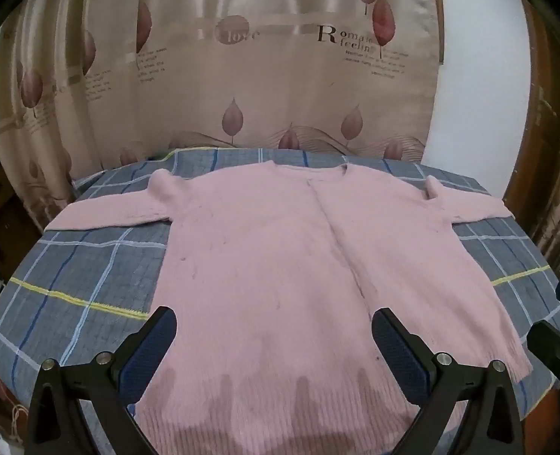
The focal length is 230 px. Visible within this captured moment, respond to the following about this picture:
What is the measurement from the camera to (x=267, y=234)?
1.011 feet

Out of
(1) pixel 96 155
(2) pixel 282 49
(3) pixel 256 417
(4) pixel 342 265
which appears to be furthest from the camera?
(1) pixel 96 155

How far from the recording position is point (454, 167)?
0.57m

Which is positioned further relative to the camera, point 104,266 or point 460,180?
point 460,180

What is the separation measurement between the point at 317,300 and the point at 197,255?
6.04 inches

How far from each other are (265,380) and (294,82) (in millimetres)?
537

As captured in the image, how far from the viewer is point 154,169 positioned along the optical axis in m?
0.49

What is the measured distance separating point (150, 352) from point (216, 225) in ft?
0.84

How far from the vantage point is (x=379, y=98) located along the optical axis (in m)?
0.46

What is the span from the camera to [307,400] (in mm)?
146

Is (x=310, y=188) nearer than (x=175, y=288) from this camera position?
No

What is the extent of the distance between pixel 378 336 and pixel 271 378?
0.11 metres

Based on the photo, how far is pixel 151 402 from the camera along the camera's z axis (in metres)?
0.13

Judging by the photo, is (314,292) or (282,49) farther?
(282,49)

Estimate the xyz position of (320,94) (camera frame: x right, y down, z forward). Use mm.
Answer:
(92, -302, 458)

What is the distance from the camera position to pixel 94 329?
0.18 meters

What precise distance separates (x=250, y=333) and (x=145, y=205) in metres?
0.31

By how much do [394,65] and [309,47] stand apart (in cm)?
21.2

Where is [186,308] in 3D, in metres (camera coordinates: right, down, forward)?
(-0.096, 0.083, 0.214)

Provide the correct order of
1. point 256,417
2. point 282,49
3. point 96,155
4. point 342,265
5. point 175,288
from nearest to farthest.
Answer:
point 256,417
point 175,288
point 342,265
point 282,49
point 96,155

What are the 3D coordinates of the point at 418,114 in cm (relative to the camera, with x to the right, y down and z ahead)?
(36.6, -30.1, 47.9)

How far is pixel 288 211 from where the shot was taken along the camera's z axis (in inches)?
13.88

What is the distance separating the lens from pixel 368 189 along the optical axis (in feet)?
1.39
